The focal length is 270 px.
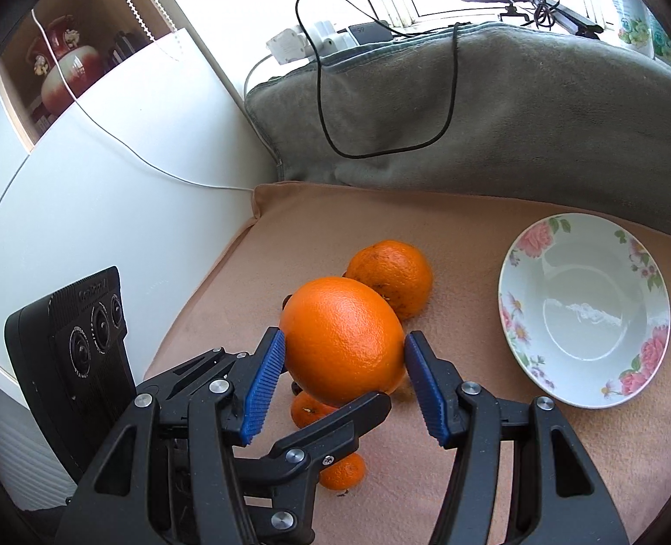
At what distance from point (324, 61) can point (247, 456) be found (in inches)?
16.14

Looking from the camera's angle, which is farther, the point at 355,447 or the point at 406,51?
the point at 406,51

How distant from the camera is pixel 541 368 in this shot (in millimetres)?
137

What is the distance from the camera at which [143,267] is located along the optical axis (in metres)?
0.33

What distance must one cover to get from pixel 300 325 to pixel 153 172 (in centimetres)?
36.0

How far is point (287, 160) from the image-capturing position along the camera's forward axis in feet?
1.39

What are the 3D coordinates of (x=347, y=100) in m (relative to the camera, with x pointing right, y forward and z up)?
(0.012, 0.248, 0.187)

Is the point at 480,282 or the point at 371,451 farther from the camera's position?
the point at 480,282

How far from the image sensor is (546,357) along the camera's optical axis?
5.67 inches

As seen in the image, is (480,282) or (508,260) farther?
(480,282)

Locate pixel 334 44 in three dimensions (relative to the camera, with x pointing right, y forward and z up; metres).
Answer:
(-0.003, 0.228, 0.265)

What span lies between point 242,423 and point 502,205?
0.30m

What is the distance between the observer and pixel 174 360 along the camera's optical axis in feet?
1.12

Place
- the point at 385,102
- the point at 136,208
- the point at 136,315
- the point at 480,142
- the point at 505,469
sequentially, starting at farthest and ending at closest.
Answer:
the point at 136,315 > the point at 136,208 > the point at 385,102 > the point at 480,142 > the point at 505,469

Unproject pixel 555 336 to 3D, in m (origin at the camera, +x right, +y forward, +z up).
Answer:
(0.174, 0.155, -0.053)

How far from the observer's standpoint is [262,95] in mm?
329

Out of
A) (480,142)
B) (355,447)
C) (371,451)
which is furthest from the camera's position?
(480,142)

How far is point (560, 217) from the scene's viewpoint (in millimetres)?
183

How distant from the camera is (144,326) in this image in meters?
0.35

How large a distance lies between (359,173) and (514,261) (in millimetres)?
237

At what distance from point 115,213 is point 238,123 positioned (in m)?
0.25

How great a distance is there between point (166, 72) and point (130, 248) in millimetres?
277

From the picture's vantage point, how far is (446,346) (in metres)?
0.20
